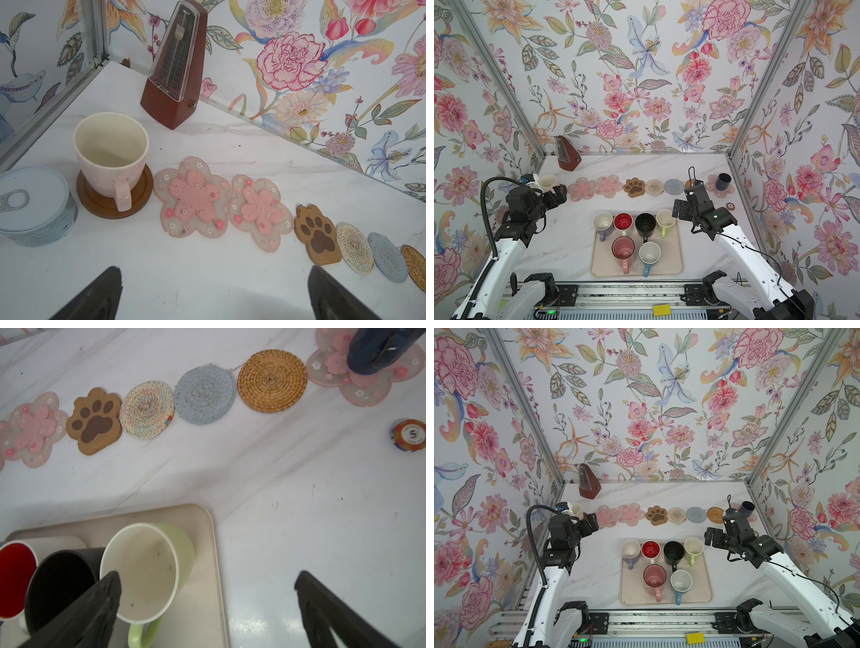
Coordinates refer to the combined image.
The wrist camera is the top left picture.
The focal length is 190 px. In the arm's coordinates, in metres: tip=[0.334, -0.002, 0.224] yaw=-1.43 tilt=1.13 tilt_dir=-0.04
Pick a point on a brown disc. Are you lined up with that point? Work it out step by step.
Brown disc: at (91, 206)
Going straight down, the gripper lands at: (155, 305)
Gap right in the picture ~ -0.111 m
Gap up in the picture ~ 0.111 m
Picture right, in the arm's axes = (cos(yaw), sin(yaw)) = (cos(-1.43), sin(-1.43)) = (0.140, -0.990)
Picture up, in the arm's axes = (-sin(yaw), cos(yaw)) = (0.990, 0.140)
Move = gap right * picture right + gap up * picture up = -0.111 * (0.140, -0.990) + 0.111 * (0.990, 0.140) = (0.094, 0.125) m
Target = tip + move = (0.334, -0.002) + (0.094, 0.125) = (0.428, 0.123) m
Length of the move = sqrt(0.094**2 + 0.125**2) = 0.156 m
Lined up (within 0.02 m)? 0.156 >= 0.02, so no
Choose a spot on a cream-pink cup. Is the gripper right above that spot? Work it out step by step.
Cream-pink cup: at (110, 155)
Going straight down, the gripper lands at: (155, 305)
Gap right in the picture ~ -0.100 m
Gap up in the picture ~ 0.170 m
Picture right, in the arm's axes = (cos(yaw), sin(yaw)) = (cos(-1.43), sin(-1.43)) = (0.140, -0.990)
Picture up, in the arm's axes = (-sin(yaw), cos(yaw)) = (0.990, 0.140)
Move = gap right * picture right + gap up * picture up = -0.100 * (0.140, -0.990) + 0.170 * (0.990, 0.140) = (0.154, 0.123) m
Target = tip + move = (0.334, -0.002) + (0.154, 0.123) = (0.488, 0.121) m
Length of the move = sqrt(0.154**2 + 0.123**2) = 0.197 m
Lined up (within 0.02 m)? 0.197 >= 0.02, so no
